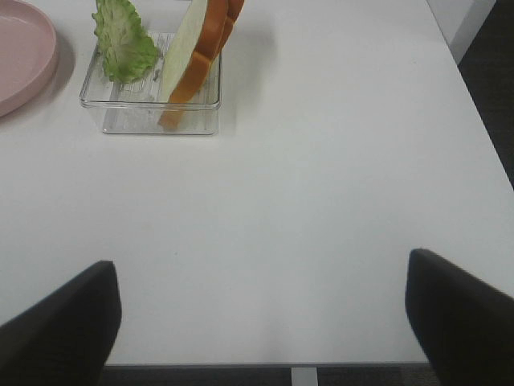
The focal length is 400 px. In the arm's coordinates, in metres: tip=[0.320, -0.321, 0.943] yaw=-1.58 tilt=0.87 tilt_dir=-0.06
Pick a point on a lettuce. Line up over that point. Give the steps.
Lettuce: pixel (123, 41)
Where the gripper would land: (234, 355)
Error right in the picture: about -0.129 m
Error up in the picture: about 0.324 m
Picture right, in the arm's axes = (cos(yaw), sin(yaw)) = (cos(-1.58), sin(-1.58)) = (-0.009, -1.000)
Picture up, in the arm's axes = (-sin(yaw), cos(yaw)) = (1.000, -0.009)
Move = error right * picture right + error up * picture up = -0.129 * (-0.009, -1.000) + 0.324 * (1.000, -0.009) = (0.325, 0.126) m
Goal = tip + move = (0.320, -0.321) + (0.325, 0.126) = (0.645, -0.195) m
Length of the move = sqrt(0.325^2 + 0.126^2) = 0.349 m
Lined up already (within 0.02 m)? 0.349 >= 0.02, so no
